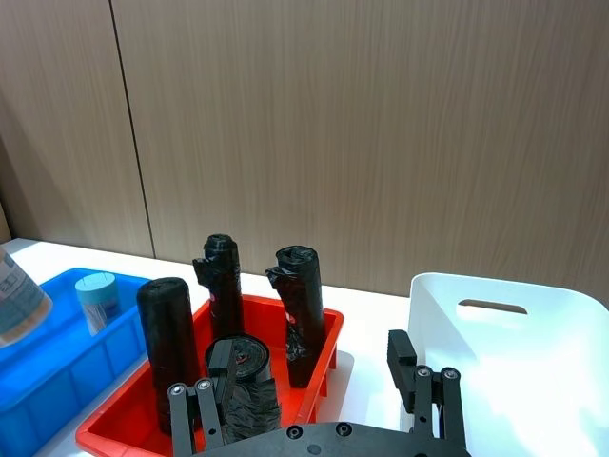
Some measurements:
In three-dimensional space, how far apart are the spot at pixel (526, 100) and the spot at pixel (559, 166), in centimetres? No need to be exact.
10 cm
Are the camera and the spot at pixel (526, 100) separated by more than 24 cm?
Yes
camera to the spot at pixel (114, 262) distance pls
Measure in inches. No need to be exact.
30 in
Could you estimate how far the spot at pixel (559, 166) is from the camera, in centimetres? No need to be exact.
50 cm
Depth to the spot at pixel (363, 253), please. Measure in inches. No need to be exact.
25 in
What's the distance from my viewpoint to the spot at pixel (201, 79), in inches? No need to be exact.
24 in
